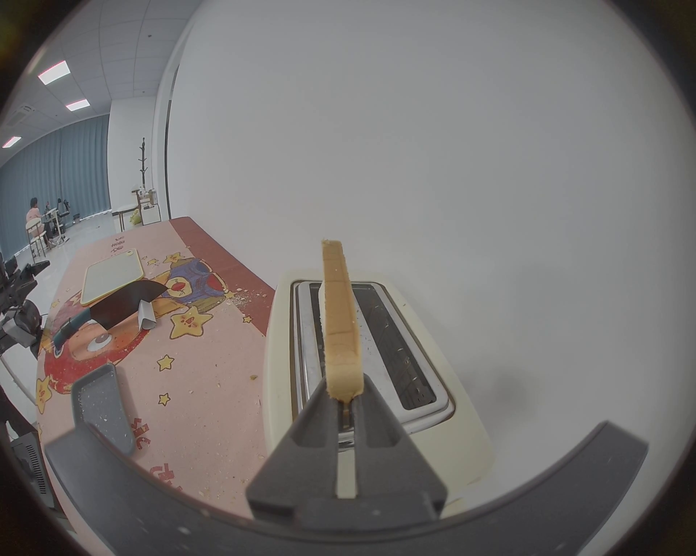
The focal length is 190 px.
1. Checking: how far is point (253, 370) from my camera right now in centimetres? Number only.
24.2
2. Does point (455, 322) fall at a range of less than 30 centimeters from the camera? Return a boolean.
true
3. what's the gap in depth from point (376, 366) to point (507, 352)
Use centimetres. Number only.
5.1
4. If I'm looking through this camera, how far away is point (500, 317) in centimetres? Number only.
16.2
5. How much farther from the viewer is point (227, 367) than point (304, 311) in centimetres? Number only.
8.5
